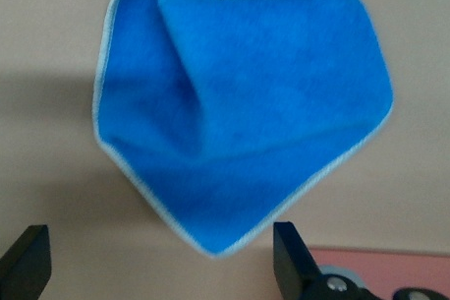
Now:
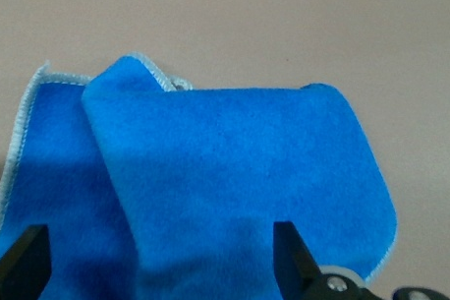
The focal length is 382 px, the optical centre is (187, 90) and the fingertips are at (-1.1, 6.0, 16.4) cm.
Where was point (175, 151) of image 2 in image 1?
[227, 42]
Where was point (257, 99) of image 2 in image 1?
[289, 4]
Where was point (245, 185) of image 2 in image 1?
[277, 67]
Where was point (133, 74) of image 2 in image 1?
out of view
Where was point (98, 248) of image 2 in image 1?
[170, 111]
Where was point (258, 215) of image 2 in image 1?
[285, 89]
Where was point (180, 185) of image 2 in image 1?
[230, 65]
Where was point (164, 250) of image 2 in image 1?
[220, 108]
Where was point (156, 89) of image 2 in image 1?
out of view
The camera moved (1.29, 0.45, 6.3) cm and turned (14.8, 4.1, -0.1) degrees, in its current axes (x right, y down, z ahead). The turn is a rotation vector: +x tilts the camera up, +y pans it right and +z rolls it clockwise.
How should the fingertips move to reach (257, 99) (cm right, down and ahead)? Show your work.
In image 1: (289, 4)
Lens distortion: small
Corrected for the turn = (289, 4) rotated by (-14.8, -4.1, 0.1) degrees = (258, 105)
Disparity in y = 105 - 99 = 6 px, too small to triangulate
Estimated depth ≈ 18.3 cm
Right of the camera = (x - centre x) * depth / focal length = (257 - 187) * 18.3 / 382 = 3.4 cm
Down from the camera = (y - centre y) * depth / focal length = (99 - 90) * 18.3 / 382 = 0.4 cm
From the fingertips = (right, down, depth) - fingertips = (3.4, 0.4, 18.3) - (-1.1, 6.0, 16.4) = (4.5, -5.6, 1.9) cm
Between the fingers? no
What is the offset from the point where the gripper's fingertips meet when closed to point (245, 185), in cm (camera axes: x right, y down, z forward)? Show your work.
In image 1: (277, 67)
Lens distortion: small
Corrected for the turn = (277, 67) rotated by (-14.8, -4.1, 0.1) degrees = (250, 167)
Disparity in y = 167 - 185 = -18 px
Pixels from centre = 167 - 90 = 77 px
Depth = (focal length * move down - pixels from centre * move ahead) / disparity = (382 * 0.45 - 77 * 6.3) / (-18) = (171.9 - 485.1) / (-18) = -313.2 / (-18) = 17.4 cm
Right of the camera = (x - centre x) * depth / focal length = (245 - 187) * 17.4 / 382 = 2.6 cm
Down from the camera = (y - centre y) * depth / focal length = (185 - 90) * 17.4 / 382 = 4.3 cm
From the fingertips = (right, down, depth) - fingertips = (2.6, 4.3, 17.4) - (-1.1, 6.0, 16.4) = (3.7, -1.7, 1.0) cm
Between the fingers? maybe
